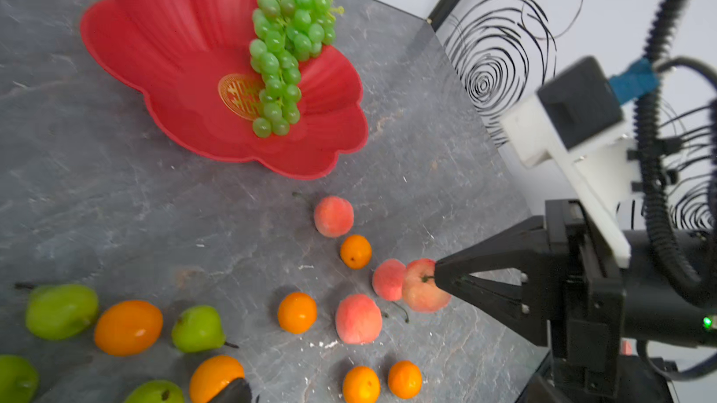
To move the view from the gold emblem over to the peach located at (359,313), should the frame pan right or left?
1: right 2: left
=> 1: right
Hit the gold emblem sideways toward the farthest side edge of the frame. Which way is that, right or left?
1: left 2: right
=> 2: right
